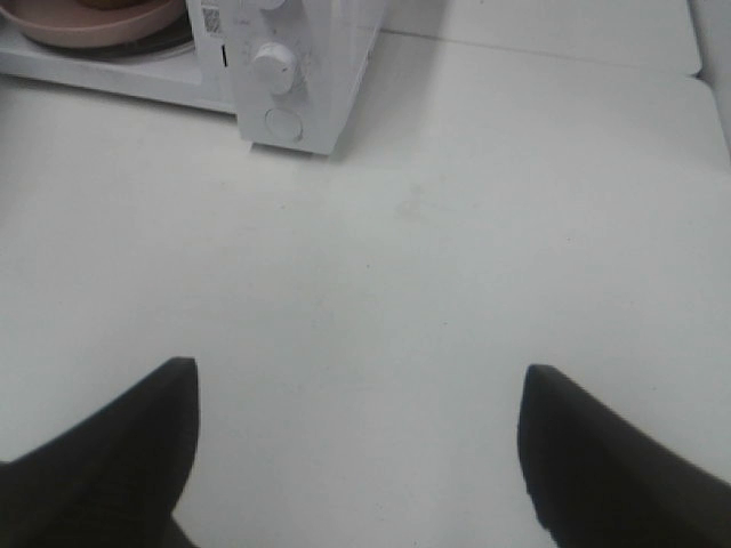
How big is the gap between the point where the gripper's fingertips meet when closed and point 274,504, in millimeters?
277

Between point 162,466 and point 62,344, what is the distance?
0.39m

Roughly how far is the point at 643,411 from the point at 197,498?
1.015 ft

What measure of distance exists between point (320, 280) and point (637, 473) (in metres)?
0.39

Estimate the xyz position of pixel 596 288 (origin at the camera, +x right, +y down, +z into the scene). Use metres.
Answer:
(0.189, 0.029, 0.472)

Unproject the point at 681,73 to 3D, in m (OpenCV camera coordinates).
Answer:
(0.359, -0.205, 0.658)

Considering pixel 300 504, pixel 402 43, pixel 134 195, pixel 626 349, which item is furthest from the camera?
pixel 402 43

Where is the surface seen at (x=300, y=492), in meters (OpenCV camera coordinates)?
(-0.042, 0.152, 0.365)

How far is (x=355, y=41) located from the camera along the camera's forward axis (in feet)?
1.78

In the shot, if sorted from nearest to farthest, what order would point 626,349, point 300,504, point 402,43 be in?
1. point 300,504
2. point 626,349
3. point 402,43

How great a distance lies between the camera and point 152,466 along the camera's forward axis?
0.09 m

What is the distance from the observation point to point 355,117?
0.60m

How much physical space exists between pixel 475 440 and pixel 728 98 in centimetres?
48.1

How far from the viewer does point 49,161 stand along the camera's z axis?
1.804 feet

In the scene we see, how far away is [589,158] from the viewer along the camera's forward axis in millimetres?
569

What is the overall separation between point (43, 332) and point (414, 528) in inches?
12.15

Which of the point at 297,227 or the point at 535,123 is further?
the point at 535,123

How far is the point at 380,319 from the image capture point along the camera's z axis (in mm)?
447

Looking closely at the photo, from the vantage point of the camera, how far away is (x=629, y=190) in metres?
0.54

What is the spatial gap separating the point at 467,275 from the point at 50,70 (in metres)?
0.46

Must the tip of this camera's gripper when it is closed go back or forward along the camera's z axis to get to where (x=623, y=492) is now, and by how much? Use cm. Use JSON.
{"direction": "back", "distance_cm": 3.3}

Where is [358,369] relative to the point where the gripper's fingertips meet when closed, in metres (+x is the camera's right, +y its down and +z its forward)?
(-0.006, 0.054, 0.299)

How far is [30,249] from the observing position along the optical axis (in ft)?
1.60

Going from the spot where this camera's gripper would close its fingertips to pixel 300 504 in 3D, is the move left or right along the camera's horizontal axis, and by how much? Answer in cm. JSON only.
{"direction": "left", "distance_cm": 4.1}

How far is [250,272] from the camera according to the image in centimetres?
47.2

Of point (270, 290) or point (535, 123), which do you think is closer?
point (270, 290)

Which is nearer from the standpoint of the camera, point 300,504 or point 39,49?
point 300,504
